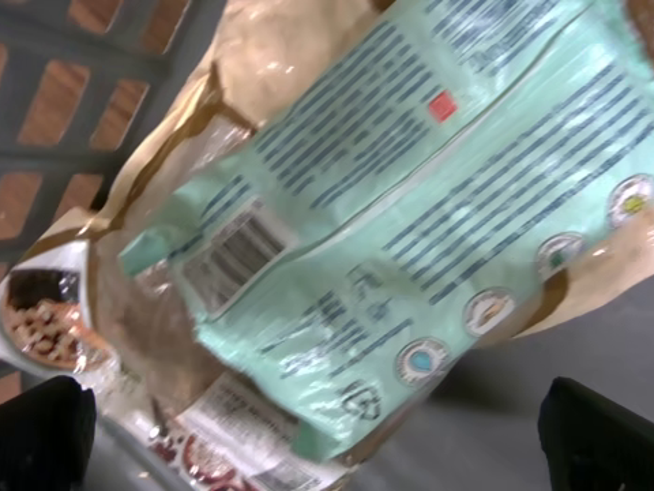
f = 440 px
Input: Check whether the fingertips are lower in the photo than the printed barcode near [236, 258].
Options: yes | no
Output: yes
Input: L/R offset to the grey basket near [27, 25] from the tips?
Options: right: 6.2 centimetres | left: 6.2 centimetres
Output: left: 6.2 centimetres
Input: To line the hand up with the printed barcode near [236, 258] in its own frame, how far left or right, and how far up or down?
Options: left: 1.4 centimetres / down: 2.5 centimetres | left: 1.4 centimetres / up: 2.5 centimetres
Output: left: 1.4 centimetres / up: 2.5 centimetres
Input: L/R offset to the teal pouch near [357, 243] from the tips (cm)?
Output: right: 1.4 centimetres
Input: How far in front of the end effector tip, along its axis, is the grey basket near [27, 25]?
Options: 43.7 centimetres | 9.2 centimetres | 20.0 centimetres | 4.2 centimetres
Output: 4.2 centimetres
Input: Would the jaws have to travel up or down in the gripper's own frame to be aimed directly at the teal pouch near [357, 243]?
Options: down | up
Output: up
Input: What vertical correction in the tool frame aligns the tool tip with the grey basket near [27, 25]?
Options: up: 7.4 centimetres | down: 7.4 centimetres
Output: up: 7.4 centimetres
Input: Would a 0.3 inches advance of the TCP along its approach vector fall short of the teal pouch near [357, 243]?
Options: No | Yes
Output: Yes
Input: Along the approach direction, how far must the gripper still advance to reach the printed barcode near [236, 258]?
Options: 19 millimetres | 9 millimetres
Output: 19 millimetres
